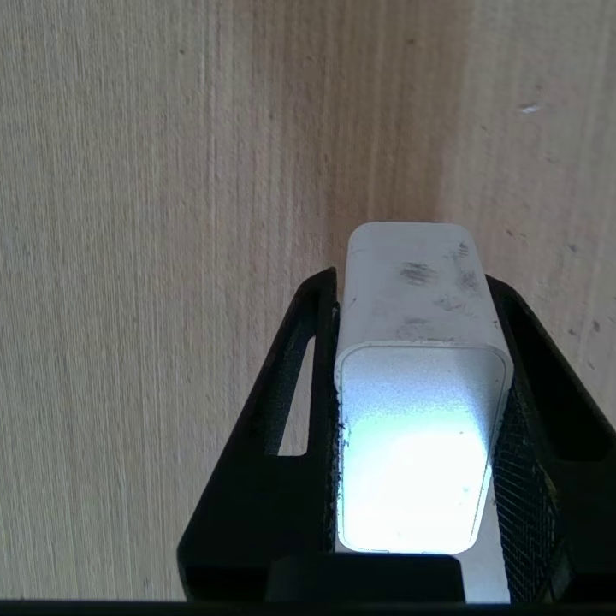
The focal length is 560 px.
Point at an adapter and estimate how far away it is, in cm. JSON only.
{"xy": [423, 377], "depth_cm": 9.6}
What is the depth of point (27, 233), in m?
0.169
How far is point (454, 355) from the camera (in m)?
0.095
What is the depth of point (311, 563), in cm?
6.3
